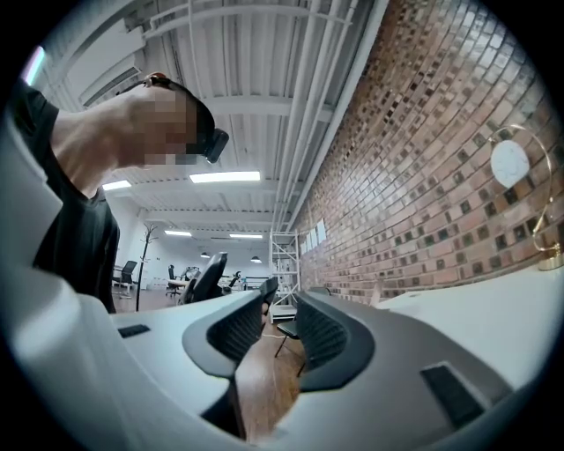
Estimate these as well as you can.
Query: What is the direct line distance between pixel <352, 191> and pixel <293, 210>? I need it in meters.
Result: roughly 2.88 metres
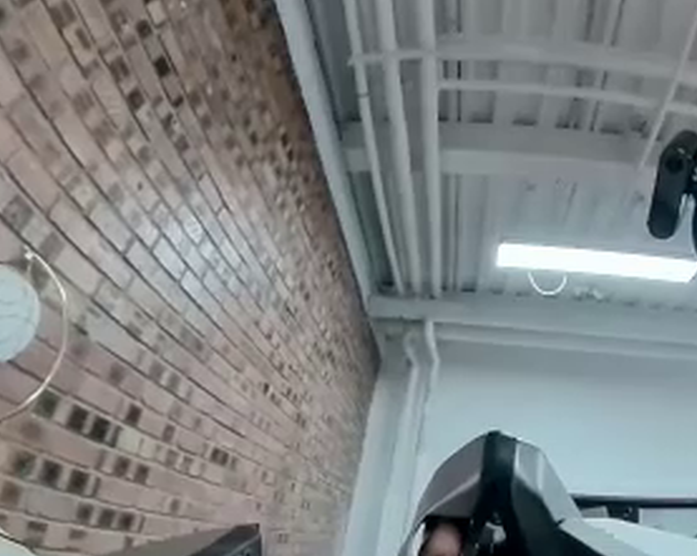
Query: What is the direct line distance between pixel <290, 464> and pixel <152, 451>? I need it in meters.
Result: roughly 0.96 metres
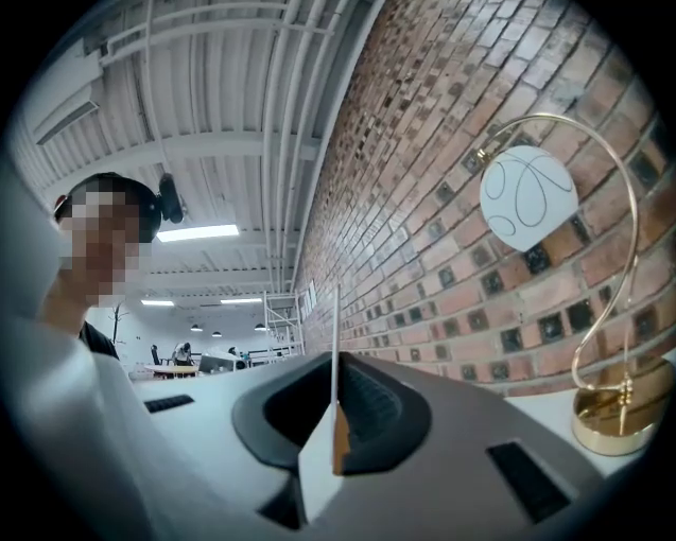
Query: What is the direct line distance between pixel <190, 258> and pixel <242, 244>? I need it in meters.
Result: roughly 1.68 metres
